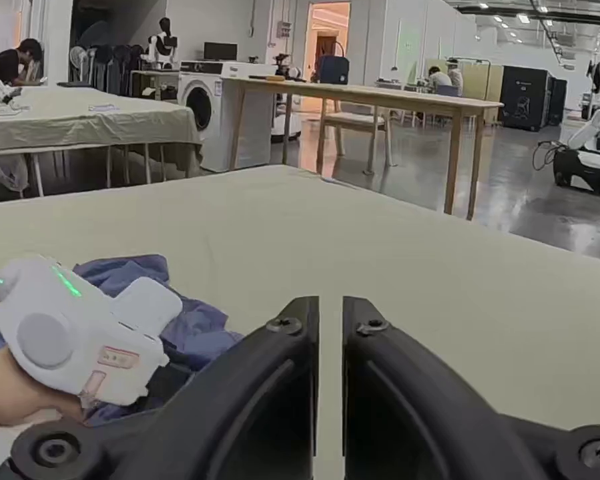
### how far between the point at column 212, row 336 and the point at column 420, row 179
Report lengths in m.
about 3.03 metres

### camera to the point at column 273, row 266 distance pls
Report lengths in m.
about 0.70 metres

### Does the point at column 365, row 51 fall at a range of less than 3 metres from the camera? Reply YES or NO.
NO

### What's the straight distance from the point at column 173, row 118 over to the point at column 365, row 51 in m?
about 5.74 metres

